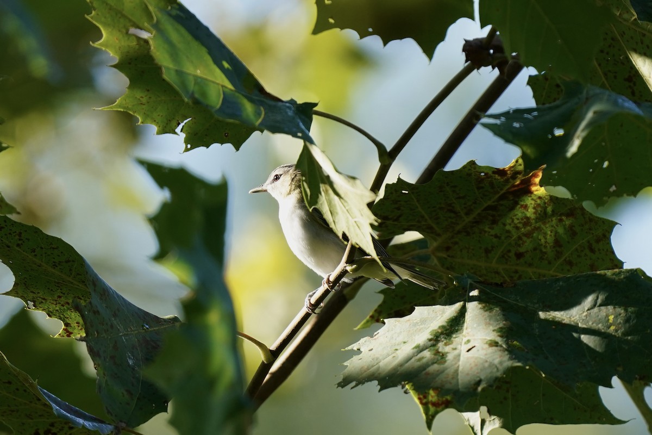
How far is the green leaf at pixel 519,337 away from the leaf with rust spot at pixel 498,223 in inches? Tell me briefly.
approx 4.7 inches
Please tell me the depth of the green leaf at pixel 519,337 as seen from the camera. Use inches. Tell me briefly.
20.2 inches from the camera.
What would a ruler say the green leaf at pixel 519,337 is, lengthwise in inches? Tell me briefly.
About 6.3 inches, I think.
Estimate depth: the leaf with rust spot at pixel 498,223. Use inches. Tell me briefly.
24.3 inches, roughly.
